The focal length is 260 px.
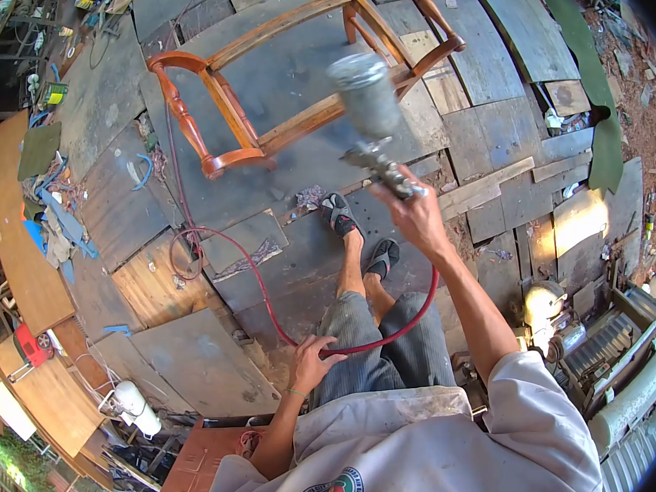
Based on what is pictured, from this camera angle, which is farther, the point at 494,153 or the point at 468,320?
the point at 494,153

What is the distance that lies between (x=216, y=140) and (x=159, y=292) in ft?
3.021

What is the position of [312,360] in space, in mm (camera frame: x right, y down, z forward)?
(-29, 232, 498)

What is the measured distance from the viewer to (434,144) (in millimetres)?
1004

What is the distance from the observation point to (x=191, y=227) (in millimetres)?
1124

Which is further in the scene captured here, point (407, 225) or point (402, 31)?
point (402, 31)

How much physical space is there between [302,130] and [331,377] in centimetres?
58.3

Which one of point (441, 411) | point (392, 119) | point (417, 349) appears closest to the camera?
point (392, 119)

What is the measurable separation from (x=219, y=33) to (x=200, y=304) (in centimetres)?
141.6

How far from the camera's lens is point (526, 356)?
0.253m

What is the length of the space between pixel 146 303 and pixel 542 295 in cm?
225.3

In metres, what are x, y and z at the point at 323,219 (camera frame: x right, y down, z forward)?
(-0.016, -0.105, 1.054)

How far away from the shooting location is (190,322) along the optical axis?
120.5cm

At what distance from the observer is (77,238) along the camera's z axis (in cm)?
119.2

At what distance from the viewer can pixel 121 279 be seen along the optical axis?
4.121ft

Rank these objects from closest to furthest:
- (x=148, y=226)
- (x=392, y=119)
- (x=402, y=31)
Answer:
(x=392, y=119), (x=402, y=31), (x=148, y=226)

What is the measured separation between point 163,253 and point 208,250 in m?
0.307

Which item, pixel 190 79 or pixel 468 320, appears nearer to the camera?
pixel 468 320

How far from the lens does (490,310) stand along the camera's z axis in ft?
1.014

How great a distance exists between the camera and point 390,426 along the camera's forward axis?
0.378m

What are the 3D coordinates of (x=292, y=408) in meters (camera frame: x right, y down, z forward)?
(-0.063, 0.311, 0.431)

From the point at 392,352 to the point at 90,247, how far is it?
1.798 m

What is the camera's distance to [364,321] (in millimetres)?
642
